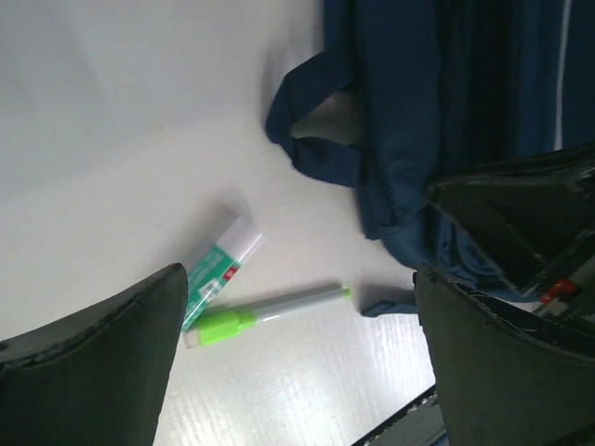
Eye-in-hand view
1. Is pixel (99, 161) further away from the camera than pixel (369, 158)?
no
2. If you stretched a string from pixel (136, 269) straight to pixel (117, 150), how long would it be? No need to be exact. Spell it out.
sixty-two millimetres
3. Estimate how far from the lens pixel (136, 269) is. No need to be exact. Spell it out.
two hundred twelve millimetres
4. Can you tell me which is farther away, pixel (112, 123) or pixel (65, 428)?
pixel (112, 123)
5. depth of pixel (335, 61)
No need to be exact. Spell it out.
two hundred eighteen millimetres
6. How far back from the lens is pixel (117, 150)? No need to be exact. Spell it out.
one hundred ninety-five millimetres
